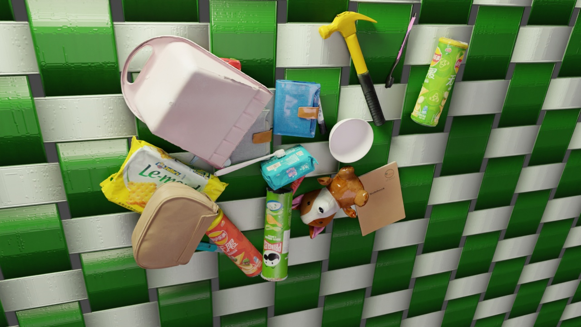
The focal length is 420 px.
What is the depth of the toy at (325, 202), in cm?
109.3
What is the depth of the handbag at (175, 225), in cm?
92.0
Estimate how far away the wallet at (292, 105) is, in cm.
98.3
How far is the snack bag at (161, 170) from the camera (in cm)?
95.7
